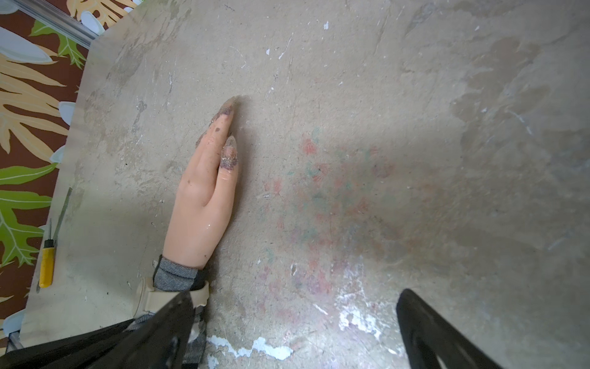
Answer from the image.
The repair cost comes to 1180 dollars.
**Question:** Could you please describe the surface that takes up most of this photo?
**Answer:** A worn, stained grey surface

**Question:** what is distance of the cream strap at pixel 159,297 to the camera
Use centimetres. Return JSON.
**Answer:** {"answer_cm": 19.4}

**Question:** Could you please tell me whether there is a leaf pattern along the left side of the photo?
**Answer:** Yes, there is a leaf pattern along the left side.

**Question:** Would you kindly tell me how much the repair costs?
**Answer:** The repair costs 1180 dollars.

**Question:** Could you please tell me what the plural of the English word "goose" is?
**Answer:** The plural of "goose" is "geese".

**Question:** The spot at pixel 332,251 — depth (centimetres)? Return JSON.
**Answer:** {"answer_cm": 17.2}

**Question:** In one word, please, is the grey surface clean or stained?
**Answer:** Stained

